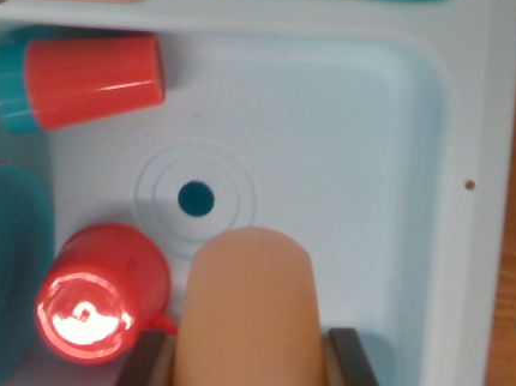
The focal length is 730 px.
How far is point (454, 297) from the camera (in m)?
0.291
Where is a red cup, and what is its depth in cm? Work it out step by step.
Location: (105, 293)
Endpoints: (36, 322), (166, 263)
Size in the image = sqrt((166 - 36)^2 + (322 - 263)^2) = 143 px
Actual size: about 6.4 cm
Distance = focal length * actual size / size in the image = 730 * 6.4 / 143 = 32.7 cm
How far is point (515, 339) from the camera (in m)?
0.395
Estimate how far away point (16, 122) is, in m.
0.314
